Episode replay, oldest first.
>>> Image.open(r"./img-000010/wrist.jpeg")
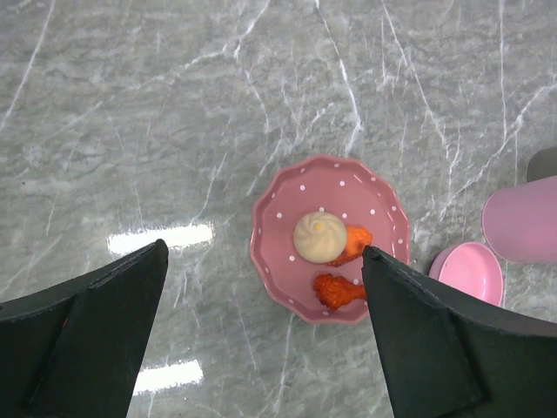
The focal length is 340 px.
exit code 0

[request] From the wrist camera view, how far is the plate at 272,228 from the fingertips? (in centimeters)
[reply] 24.6 centimetres
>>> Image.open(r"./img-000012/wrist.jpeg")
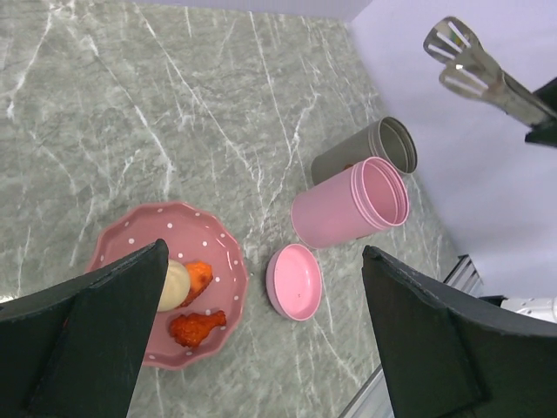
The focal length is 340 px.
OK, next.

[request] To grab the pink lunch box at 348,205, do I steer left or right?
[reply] right
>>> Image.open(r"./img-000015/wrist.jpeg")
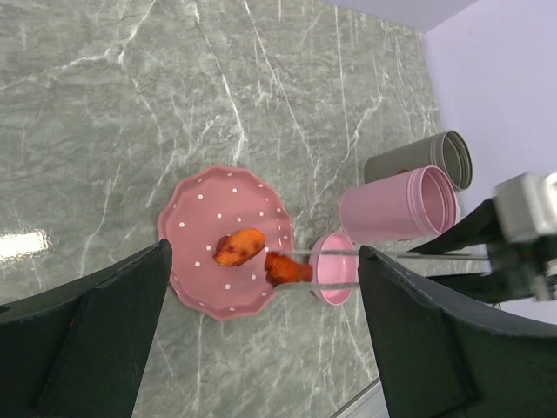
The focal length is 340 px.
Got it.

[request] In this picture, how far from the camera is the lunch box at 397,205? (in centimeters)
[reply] 50.4 centimetres
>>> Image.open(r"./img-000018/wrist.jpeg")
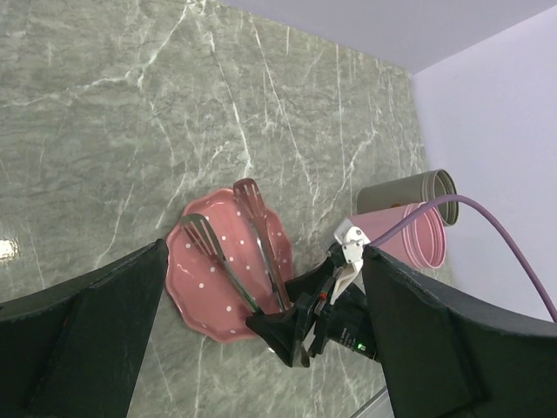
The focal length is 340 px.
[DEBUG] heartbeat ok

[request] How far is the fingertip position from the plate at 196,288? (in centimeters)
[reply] 29.2 centimetres
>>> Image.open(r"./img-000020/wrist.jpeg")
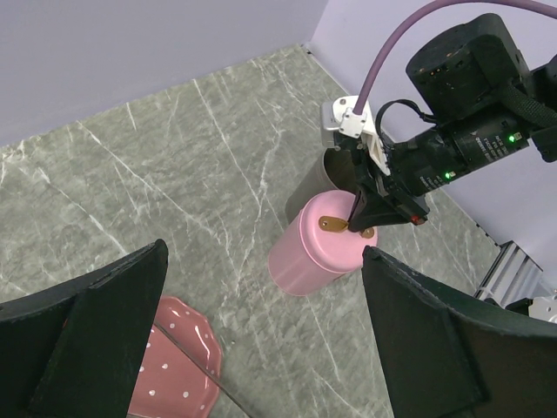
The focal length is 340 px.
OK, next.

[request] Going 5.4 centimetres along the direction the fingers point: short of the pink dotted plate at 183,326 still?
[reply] yes
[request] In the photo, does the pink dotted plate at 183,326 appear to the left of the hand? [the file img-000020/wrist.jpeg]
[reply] yes
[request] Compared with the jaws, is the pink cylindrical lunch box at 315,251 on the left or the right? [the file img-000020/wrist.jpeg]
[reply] right
